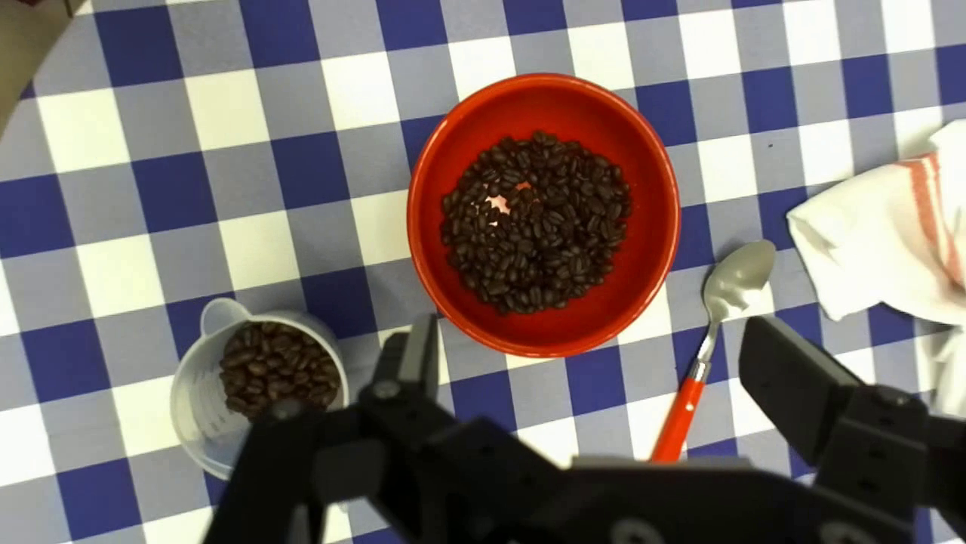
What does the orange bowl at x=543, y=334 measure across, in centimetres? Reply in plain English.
In reality, the orange bowl at x=543, y=334 is 16.3 cm wide.
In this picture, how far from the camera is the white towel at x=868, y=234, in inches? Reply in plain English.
The distance from the camera to the white towel at x=868, y=234 is 15.9 in.
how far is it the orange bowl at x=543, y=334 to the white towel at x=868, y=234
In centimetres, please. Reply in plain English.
As the crow flies, the orange bowl at x=543, y=334 to the white towel at x=868, y=234 is 25.6 cm.
